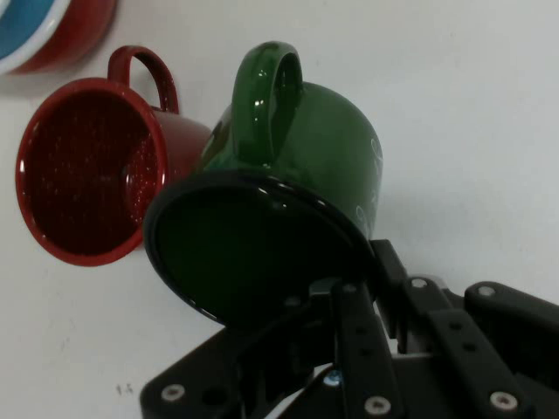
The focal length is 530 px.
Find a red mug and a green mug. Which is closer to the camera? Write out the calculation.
Red mug: pixel (100, 150), depth ≈ 34.7 cm
Green mug: pixel (272, 217), depth ≈ 21.7 cm
Comparison: 21.7 < 34.7
Answer: green mug
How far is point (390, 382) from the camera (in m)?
0.098
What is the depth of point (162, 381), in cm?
11.2
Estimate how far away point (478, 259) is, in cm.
29.5
